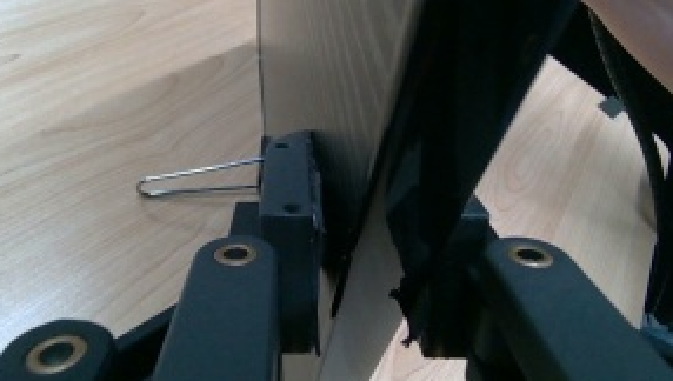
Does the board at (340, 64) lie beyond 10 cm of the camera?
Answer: Nope
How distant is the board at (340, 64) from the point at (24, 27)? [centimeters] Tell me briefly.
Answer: Straight-line distance, the point at (24, 27) to the board at (340, 64): 30.2 cm.
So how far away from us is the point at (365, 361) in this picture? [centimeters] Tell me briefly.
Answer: The distance between the lens and the point at (365, 361) is 10.1 cm.
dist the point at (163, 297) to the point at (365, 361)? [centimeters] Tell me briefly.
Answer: Between the point at (163, 297) and the point at (365, 361), the distance is 16.7 cm.
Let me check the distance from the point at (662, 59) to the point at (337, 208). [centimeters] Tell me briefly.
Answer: Taking depth into account, the point at (662, 59) and the point at (337, 208) are 34.7 cm apart.
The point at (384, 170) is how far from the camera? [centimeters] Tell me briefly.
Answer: From the lens, the point at (384, 170) is about 6.6 cm away.
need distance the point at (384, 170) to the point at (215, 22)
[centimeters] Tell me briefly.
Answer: The distance separating the point at (384, 170) and the point at (215, 22) is roughly 35.5 cm.
